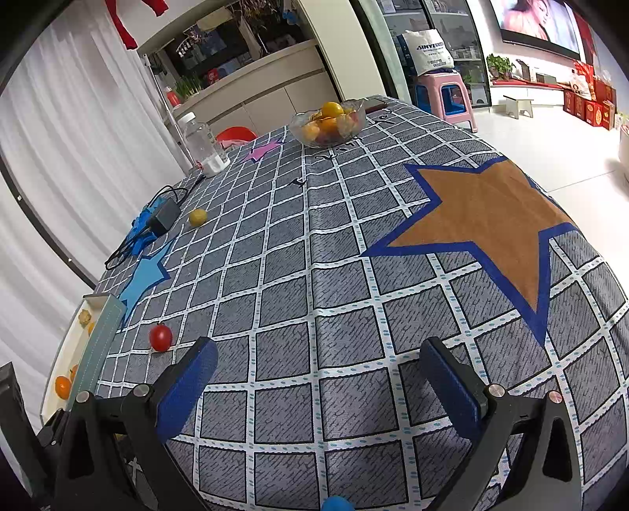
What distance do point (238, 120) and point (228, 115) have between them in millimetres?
72

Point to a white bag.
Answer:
(429,49)

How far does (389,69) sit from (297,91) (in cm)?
58.6

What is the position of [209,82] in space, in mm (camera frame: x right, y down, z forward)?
(-890, -1540, 1417)

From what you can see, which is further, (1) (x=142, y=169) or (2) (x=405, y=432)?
(1) (x=142, y=169)

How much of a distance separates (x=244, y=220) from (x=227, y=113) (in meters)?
1.453

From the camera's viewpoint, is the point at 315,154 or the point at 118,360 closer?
the point at 118,360

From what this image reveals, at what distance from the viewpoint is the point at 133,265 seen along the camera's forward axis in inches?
14.18

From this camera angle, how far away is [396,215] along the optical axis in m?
0.181

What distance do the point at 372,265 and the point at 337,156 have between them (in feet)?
0.650

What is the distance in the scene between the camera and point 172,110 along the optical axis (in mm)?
1164

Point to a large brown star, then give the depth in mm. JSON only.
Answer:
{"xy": [495, 220], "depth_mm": 136}

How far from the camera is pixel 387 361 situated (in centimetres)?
11.5

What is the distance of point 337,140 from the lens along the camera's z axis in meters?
0.319

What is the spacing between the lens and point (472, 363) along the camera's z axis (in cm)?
9.5

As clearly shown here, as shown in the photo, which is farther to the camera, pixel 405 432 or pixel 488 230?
pixel 488 230

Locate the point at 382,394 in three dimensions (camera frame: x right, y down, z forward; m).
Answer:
(0.032, 0.062, 0.105)

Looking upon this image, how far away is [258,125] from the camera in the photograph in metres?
1.353

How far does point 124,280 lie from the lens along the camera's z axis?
34.0 cm
